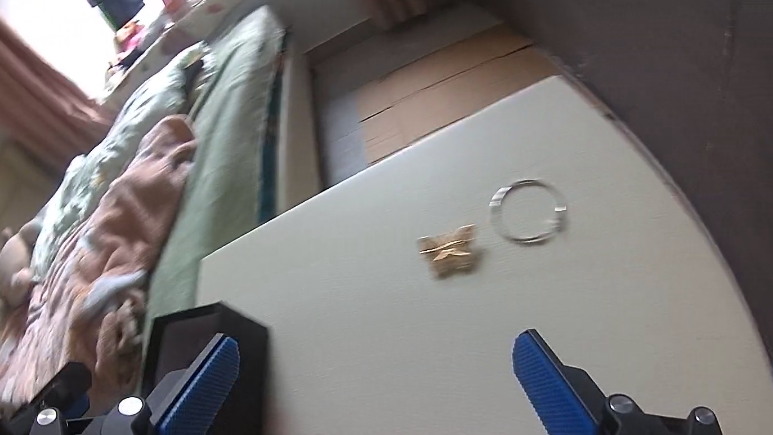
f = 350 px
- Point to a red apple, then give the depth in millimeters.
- The camera can't see the red apple from here.
